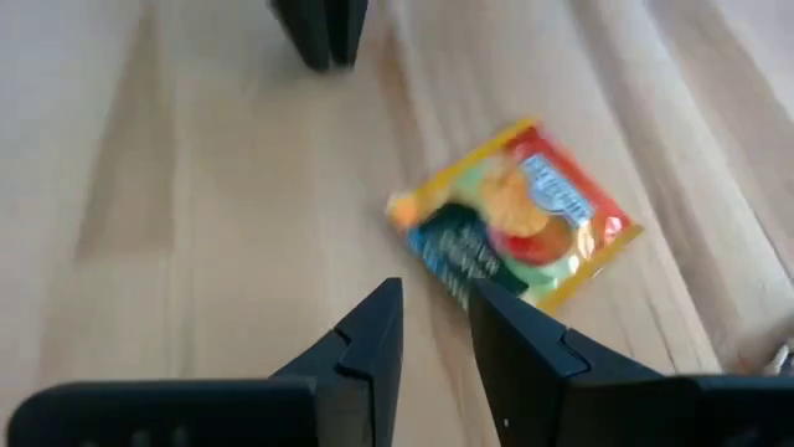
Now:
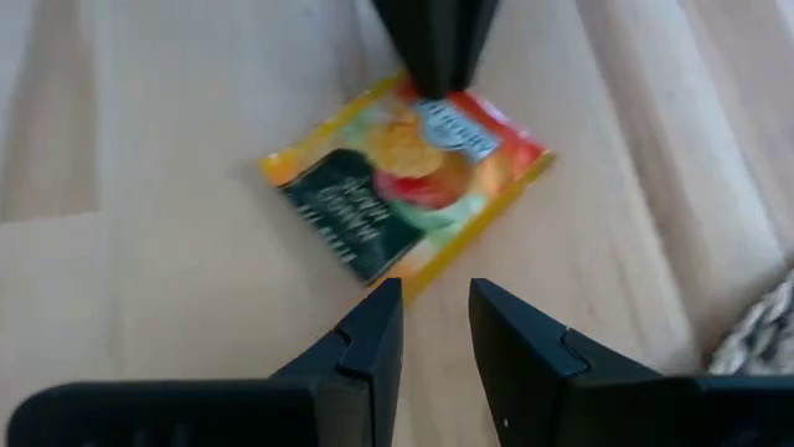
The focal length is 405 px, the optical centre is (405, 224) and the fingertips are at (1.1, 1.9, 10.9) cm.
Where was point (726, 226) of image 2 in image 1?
[743, 270]
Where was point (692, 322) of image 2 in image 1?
[723, 361]
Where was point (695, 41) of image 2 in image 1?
[699, 108]
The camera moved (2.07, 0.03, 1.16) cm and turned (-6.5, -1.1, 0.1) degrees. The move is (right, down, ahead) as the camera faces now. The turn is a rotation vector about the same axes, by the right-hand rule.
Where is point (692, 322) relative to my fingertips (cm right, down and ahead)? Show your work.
Match in image 1: (723, 361)
Lens distortion: small
Corrected for the turn = (723, 361) rotated by (6.5, 1.1, -0.1) degrees = (726, 313)
Parallax in x = 726 - 692 = 34 px
Pixels from centre = 726 - 405 = 321 px
Depth = (focal length · move right - pixels from centre · move ahead) / parallax = (405 · 2.07 - 321 · 1.16) / 34 = (838.35 - 372.36) / 34 = 465.99 / 34 = 13.7 cm
Right of the camera ≈ 9.9 cm
Down from the camera ≈ 3.4 cm
From the fingertips = (right, down, depth) - fingertips = (9.9, 3.4, 13.7) - (1.1, 1.9, 10.9) = (8.8, 1.5, 2.8) cm
If I closed now, would that point be between the fingertips? no
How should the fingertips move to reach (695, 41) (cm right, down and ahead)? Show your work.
Match in image 1: (699, 108)
Lens distortion: small
Corrected for the turn = (699, 108) rotated by (6.5, 1.1, -0.1) degrees = (723, 54)
Parallax in x = 723 - 695 = 28 px
Pixels from centre = 723 - 405 = 318 px
Depth = (focal length · move right - pixels from centre · move ahead) / parallax = (405 · 2.07 - 318 · 1.16) / 28 = (838.35 - 368.88) / 28 = 469.47 / 28 = 16.8 cm
Right of the camera ≈ 12.2 cm
Down from the camera ≈ -7.7 cm
From the fingertips = (right, down, depth) - fingertips = (12.2, -7.7, 16.8) - (1.1, 1.9, 10.9) = (11.1, -9.6, 5.9) cm
If I closed now, would that point be between the fingertips? no
